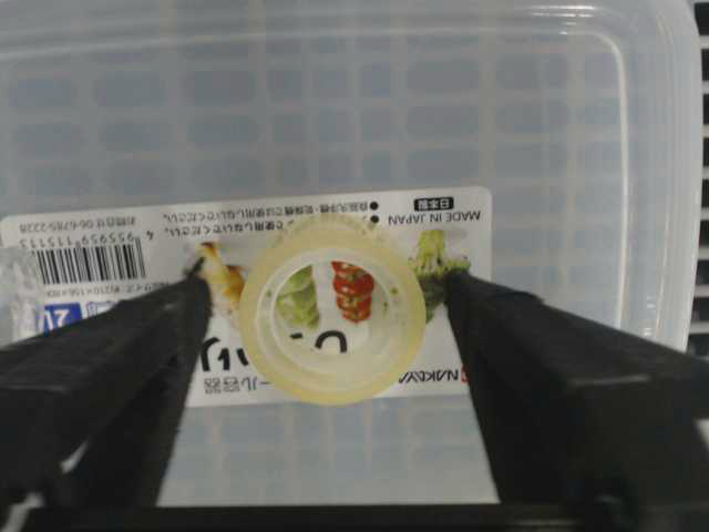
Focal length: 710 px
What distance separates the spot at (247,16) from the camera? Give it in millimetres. I'd say 150 millimetres.
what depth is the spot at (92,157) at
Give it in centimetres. Depth: 15.9 centimetres.
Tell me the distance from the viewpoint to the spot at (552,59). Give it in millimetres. It's about 152 millimetres away.
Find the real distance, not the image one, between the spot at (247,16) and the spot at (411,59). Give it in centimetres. Approximately 3.6 centimetres.
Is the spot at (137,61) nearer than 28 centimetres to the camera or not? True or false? true
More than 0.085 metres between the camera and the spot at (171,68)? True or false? true
